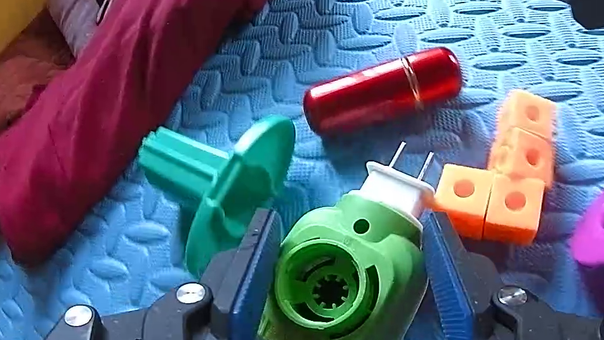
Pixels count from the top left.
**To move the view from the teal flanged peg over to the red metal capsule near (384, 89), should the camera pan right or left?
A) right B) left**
A) right

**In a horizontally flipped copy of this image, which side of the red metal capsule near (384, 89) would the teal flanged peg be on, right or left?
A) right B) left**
A) right

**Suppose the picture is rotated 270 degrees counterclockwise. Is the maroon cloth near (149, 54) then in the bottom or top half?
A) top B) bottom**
A) top

